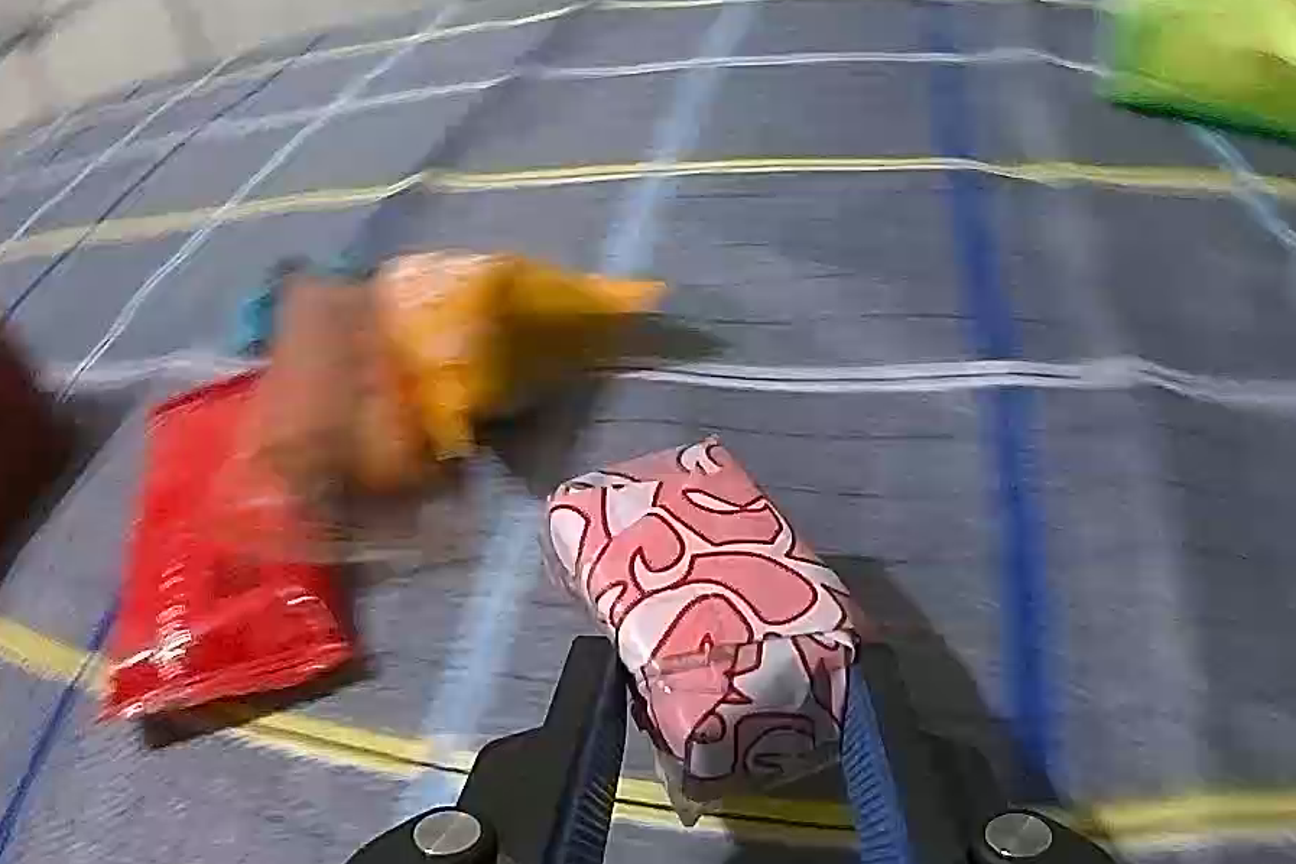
<question>Moving a pointer rightward across the image, is the pink-patterned soft pack reached after the red packet located at (213, 619)?</question>
<answer>Yes</answer>
<question>If a torch held at the camera lights two identical objects, which ends up lit more weakly, the pink-patterned soft pack or the red packet located at (213, 619)?</question>
<answer>The red packet</answer>
<question>If this photo were flipped left-to-right, would the red packet located at (213, 619) appear to the left or right of the pink-patterned soft pack?</question>
<answer>Right</answer>
<question>Suppose a lens blur is added that grows stronger with distance from the camera. Which of the pink-patterned soft pack or the red packet located at (213, 619) would be more blurred?</question>
<answer>The red packet</answer>
